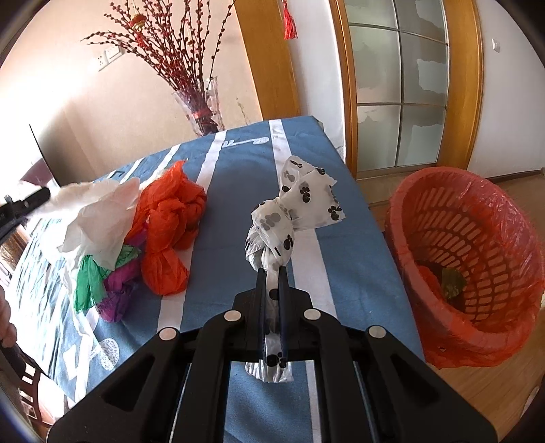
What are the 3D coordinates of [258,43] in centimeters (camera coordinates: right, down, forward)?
(-5.2, -66.1, 57.2)

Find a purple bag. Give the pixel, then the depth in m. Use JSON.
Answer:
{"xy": [119, 293], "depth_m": 0.153}

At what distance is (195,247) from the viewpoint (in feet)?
0.724

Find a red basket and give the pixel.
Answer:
[477, 259]

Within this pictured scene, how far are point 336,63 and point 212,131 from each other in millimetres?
590

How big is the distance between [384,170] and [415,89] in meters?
0.664

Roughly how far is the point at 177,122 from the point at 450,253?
3.460 feet

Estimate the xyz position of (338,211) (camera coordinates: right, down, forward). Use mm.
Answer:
(46, -7, 141)

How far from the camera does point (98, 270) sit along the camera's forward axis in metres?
0.145

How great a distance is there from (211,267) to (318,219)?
0.119 m

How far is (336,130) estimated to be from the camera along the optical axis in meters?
0.873

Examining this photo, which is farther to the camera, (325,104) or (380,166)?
(380,166)

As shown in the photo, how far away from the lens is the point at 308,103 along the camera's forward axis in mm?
782

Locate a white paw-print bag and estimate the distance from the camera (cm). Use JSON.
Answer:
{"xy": [289, 211], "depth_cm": 13.5}

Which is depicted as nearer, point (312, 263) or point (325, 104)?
point (312, 263)

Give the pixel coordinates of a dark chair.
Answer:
[27,381]

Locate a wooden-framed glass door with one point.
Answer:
(402,85)

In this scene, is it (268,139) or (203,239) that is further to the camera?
(268,139)

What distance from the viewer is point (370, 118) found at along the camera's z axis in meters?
1.096

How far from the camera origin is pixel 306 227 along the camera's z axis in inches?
5.34

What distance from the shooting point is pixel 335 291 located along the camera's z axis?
0.519ft

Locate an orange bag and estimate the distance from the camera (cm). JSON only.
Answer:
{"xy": [170, 231], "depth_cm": 18.9}

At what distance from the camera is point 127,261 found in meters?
0.166
